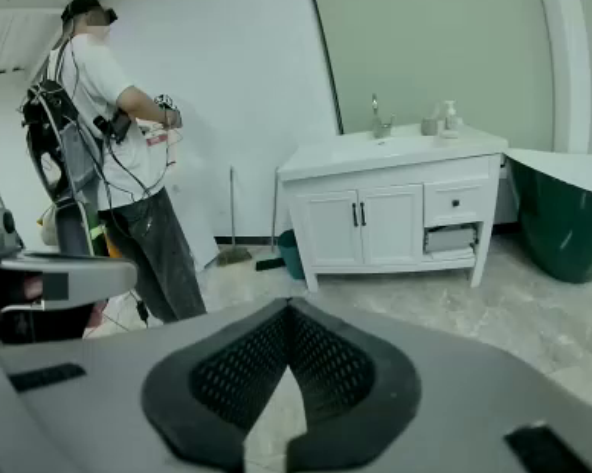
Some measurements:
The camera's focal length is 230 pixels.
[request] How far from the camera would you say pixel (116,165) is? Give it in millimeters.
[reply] roughly 695 millimeters
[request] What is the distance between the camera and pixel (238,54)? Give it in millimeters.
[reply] roughly 1185 millimeters
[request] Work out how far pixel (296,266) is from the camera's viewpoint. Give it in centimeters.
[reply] roughly 149.7 centimeters
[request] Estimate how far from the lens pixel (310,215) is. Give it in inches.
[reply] roughly 45.2 inches
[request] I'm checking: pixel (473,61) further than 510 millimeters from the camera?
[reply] yes
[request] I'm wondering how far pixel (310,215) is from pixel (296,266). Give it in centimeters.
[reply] roughly 46.2 centimeters
